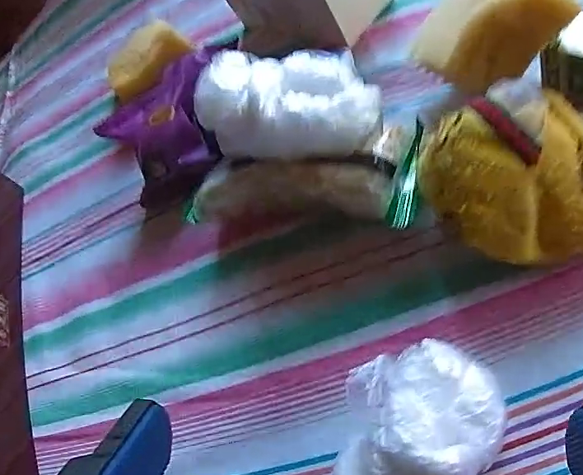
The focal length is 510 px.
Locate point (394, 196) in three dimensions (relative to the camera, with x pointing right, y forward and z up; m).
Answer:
(0.039, 0.189, 0.016)

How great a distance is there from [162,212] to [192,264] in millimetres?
45

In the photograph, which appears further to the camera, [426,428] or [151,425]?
[426,428]

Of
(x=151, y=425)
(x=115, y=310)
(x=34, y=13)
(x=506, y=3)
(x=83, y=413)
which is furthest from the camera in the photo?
(x=34, y=13)

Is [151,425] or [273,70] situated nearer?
[151,425]

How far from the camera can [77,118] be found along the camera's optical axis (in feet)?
1.229

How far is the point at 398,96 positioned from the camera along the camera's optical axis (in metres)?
0.247

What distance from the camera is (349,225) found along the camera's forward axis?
22.2 centimetres

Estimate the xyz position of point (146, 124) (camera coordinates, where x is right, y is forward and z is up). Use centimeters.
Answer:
(-7.7, 25.3, 5.8)

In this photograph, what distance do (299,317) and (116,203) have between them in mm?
155

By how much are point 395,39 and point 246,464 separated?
231 mm

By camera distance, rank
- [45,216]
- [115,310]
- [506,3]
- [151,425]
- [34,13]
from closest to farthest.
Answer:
[151,425] → [506,3] → [115,310] → [45,216] → [34,13]

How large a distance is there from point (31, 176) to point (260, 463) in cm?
30.0

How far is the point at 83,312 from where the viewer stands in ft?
0.893

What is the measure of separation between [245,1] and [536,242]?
0.784ft

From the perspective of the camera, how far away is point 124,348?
0.247m

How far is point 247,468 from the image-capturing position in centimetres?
19.0

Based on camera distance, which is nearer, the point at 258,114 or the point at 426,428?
the point at 426,428

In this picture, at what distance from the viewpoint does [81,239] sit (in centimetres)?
30.3

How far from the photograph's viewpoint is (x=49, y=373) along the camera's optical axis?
0.864 feet

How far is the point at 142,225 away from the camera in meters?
0.282

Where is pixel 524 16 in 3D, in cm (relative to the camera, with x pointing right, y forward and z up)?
(8.4, 16.3, 8.5)

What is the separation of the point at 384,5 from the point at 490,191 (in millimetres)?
180
